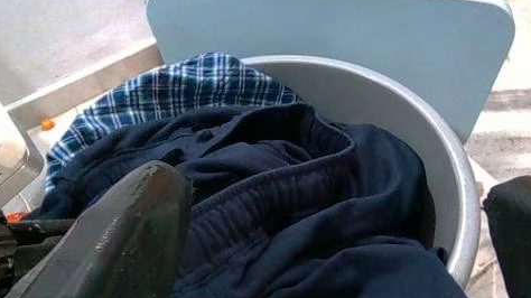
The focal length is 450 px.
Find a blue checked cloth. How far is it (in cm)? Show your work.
Position in the image: (165, 92)
Edge pixels: (50, 150), (257, 72)
Span in pixels = sqrt((257 - 50)^2 + (150 - 72)^2) = 221 px
Physical span ≈ 20.6 cm
Distance = focal length * physical span / span in pixels = 450 * 20.6 / 221 = 41.9 cm
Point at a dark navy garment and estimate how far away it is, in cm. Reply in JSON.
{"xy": [311, 232], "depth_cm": 32.1}
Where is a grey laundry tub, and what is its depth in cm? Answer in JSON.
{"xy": [435, 152], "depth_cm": 38.7}
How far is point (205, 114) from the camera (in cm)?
42.0
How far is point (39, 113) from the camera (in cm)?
129.0
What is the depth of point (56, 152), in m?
0.386
